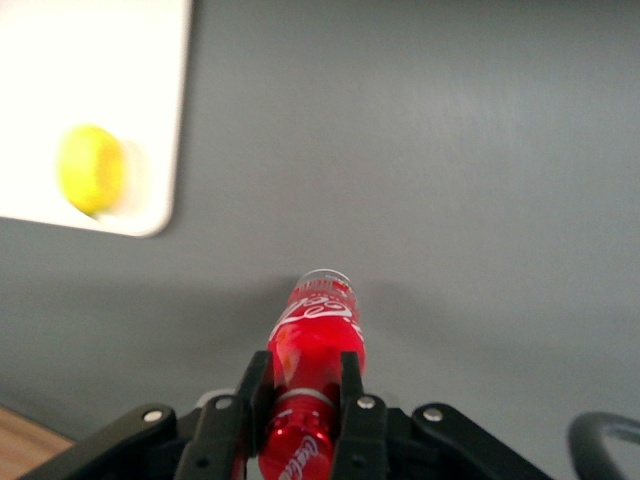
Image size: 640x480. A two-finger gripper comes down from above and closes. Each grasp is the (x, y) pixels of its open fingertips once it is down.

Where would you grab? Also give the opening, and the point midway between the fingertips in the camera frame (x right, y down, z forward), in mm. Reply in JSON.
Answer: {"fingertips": [[54, 176], [139, 163]], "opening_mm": 82, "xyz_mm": [-211, -65, 355]}

